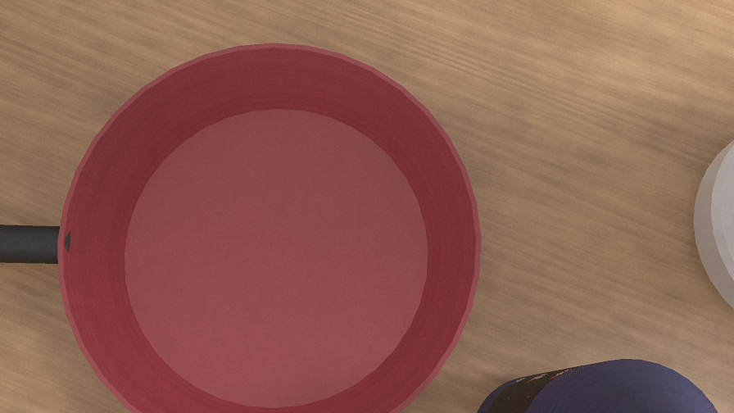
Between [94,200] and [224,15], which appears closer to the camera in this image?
[94,200]

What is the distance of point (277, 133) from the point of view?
54.6 cm

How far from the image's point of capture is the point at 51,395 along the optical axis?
512 millimetres

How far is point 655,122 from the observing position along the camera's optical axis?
1.823 ft

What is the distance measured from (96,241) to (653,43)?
0.376 m

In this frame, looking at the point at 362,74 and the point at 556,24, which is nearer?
the point at 362,74

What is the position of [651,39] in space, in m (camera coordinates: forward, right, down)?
(0.569, 0.188, -0.110)

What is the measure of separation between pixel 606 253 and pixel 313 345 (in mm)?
190

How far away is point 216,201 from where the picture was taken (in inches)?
21.09

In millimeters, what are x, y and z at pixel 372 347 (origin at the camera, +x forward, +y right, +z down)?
(516, 3, 84)

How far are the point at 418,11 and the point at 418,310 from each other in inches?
7.84

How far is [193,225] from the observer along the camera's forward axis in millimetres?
532

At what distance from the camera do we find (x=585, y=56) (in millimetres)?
565

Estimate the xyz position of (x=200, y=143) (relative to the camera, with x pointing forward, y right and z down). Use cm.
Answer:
(54.4, -10.5, -4.0)

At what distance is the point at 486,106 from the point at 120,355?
272 millimetres

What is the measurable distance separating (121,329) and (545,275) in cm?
25.7

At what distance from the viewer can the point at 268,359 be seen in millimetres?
514

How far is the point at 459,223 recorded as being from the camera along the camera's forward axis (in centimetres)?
50.4

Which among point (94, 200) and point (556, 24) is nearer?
point (94, 200)

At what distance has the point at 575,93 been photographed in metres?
0.559

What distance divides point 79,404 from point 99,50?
0.738 ft
